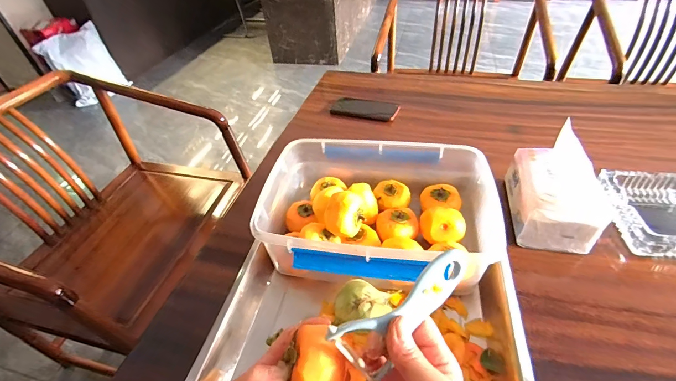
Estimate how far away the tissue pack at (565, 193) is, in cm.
49.9
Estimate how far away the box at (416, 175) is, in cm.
48.7
